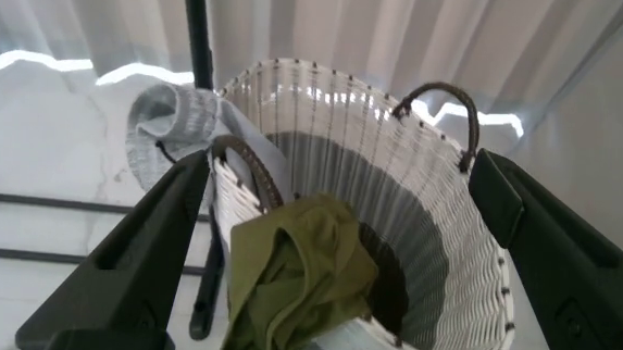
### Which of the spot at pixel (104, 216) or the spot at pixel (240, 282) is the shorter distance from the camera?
spot at pixel (240, 282)

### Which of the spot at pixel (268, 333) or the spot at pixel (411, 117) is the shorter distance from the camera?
spot at pixel (268, 333)

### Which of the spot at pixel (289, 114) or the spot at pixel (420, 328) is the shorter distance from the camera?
spot at pixel (420, 328)

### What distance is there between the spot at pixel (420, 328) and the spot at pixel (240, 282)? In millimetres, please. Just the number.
318

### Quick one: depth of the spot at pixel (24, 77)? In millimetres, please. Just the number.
1146

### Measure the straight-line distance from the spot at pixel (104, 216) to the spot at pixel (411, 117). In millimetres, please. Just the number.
751

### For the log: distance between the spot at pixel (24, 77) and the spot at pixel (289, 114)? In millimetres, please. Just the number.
1033

